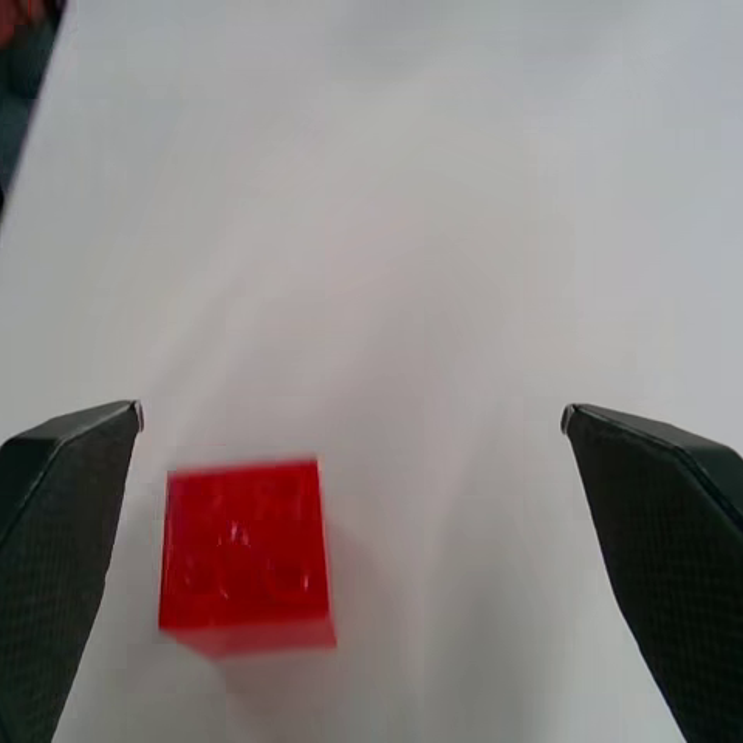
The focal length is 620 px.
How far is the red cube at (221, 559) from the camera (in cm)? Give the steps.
Real span ≈ 3.0 cm
Opposite edges: (161, 564), (325, 552)
Apparent span = √((325 − 161)² + (564 − 552)²) = 164 px
Distance = focal length × real span / apparent span = 620 × 3.0 / 164 = 11.3 cm
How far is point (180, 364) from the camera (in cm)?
18.0
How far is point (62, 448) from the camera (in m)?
0.07
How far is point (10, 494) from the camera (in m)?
0.06
